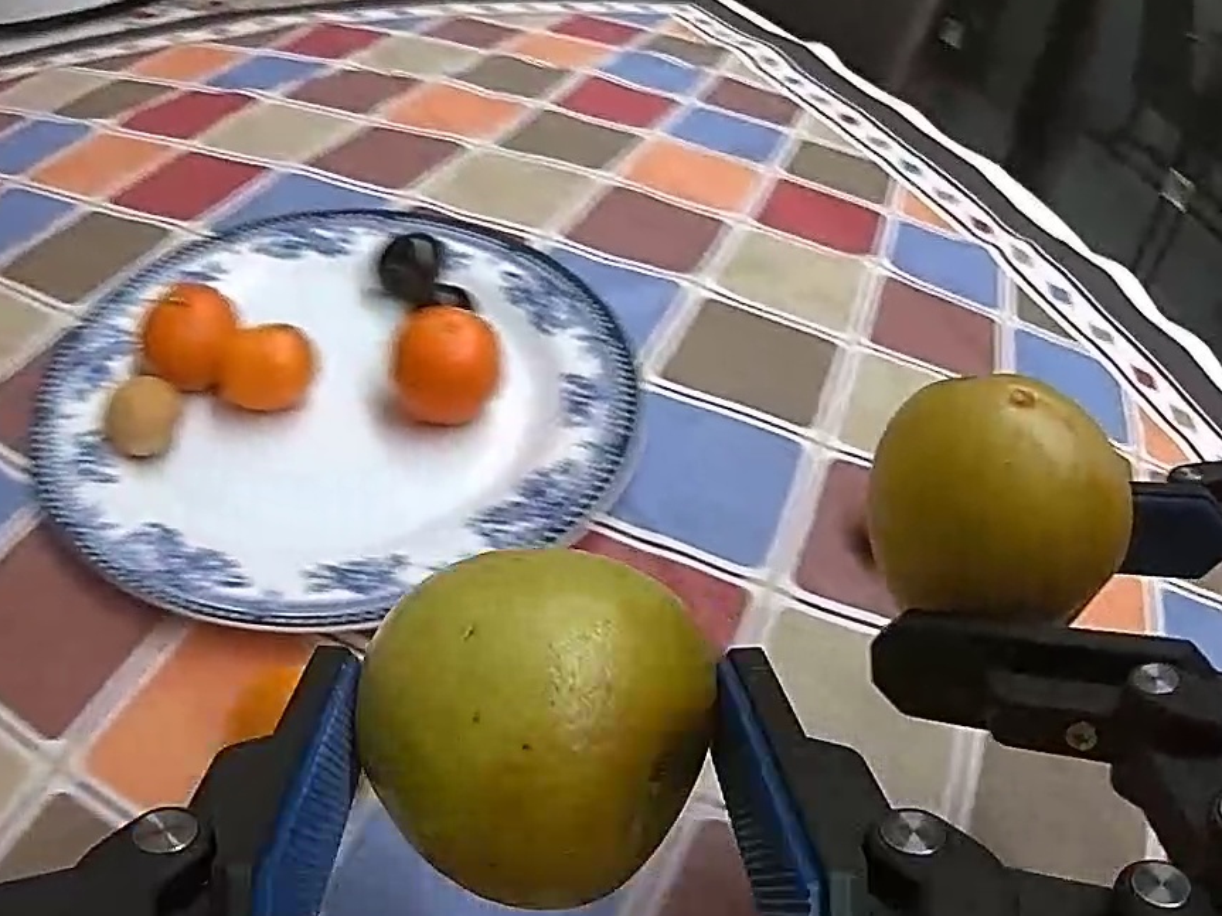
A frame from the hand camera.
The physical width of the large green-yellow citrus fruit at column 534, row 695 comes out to 5 centimetres.
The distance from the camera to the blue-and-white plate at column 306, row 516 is 27 centimetres.
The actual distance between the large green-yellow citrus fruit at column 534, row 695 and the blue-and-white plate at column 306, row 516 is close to 19 centimetres.
